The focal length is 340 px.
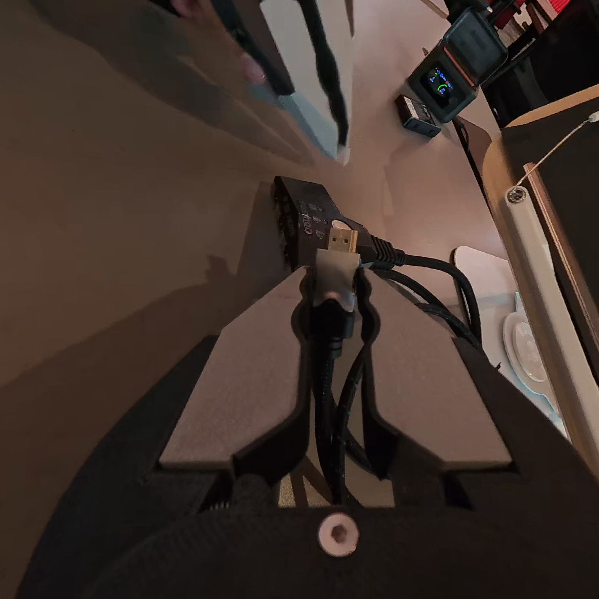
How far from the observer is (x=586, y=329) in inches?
7.56

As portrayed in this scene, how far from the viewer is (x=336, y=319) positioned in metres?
0.141

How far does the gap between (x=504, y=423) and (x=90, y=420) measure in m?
0.146

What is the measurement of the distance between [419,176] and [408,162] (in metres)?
0.019

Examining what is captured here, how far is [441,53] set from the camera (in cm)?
37.6

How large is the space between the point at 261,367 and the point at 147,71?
217mm

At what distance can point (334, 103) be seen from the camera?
0.723ft

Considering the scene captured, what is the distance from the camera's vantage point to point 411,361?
0.084m

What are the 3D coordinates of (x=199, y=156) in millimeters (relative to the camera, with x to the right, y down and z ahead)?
(-59, -86, 213)

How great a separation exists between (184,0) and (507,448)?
10.50 inches

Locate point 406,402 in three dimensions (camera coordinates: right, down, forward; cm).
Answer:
(2.4, 2.3, 7.3)

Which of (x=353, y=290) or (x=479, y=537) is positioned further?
(x=353, y=290)

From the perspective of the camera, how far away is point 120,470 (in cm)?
6.6

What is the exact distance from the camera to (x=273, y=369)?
0.279 ft

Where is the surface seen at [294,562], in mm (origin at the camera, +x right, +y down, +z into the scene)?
(0, 36, 47)

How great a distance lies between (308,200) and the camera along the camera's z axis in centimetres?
21.1

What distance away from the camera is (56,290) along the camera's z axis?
15.2 centimetres

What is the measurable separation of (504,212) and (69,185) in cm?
26.2

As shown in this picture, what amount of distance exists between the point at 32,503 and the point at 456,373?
14.6 centimetres
